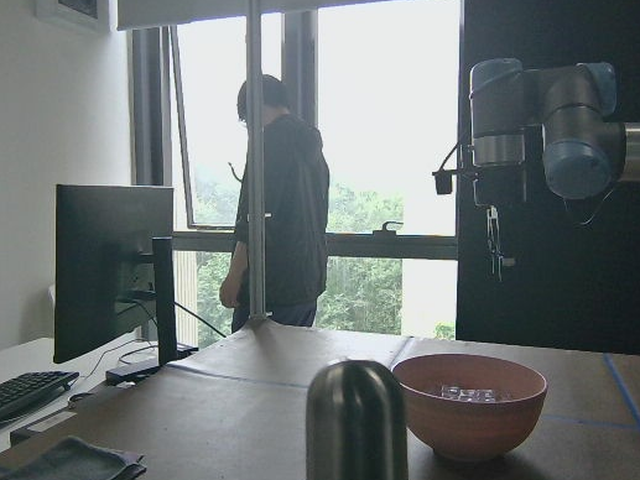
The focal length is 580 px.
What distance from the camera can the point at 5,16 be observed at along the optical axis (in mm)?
2272

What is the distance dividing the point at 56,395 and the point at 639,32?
2.11 meters

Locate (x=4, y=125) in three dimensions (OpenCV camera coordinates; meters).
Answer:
(-1.261, -0.458, 2.292)

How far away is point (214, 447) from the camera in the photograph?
0.76m

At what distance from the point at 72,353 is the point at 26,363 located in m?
0.52

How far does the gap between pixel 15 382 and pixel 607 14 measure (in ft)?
7.01

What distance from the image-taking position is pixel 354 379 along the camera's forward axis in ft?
0.46

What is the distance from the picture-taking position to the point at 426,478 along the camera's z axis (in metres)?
0.68

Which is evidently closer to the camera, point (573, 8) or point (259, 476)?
point (259, 476)

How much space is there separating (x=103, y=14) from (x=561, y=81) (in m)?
2.57

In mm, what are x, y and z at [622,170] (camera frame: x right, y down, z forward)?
(372, -86, 711)

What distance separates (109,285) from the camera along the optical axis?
116.8 centimetres

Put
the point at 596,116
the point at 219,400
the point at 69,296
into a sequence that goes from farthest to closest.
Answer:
the point at 69,296 → the point at 219,400 → the point at 596,116

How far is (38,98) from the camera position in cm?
245.9

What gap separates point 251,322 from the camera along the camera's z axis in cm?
142.0

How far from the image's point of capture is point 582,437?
0.79m

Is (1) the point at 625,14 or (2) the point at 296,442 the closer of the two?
(2) the point at 296,442

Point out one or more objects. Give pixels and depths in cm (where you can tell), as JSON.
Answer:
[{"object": "person", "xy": [280, 204]}, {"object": "monitor", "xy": [113, 267], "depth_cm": 118.2}]
